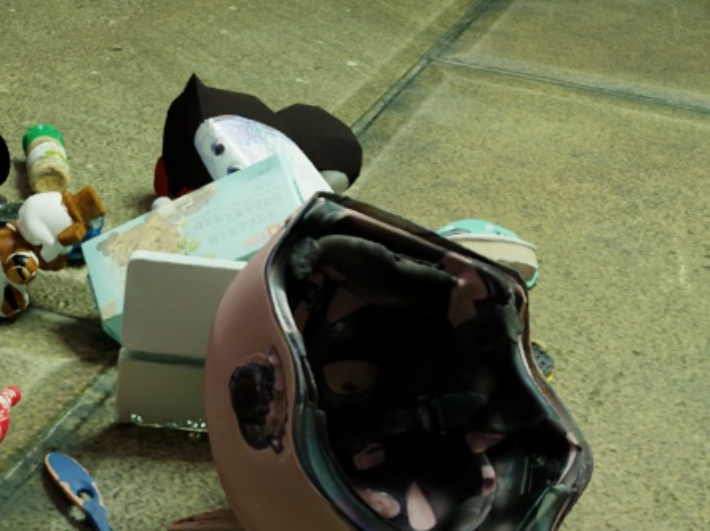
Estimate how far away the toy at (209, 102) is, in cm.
136.2
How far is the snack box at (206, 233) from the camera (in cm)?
110.0
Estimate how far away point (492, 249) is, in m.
1.312
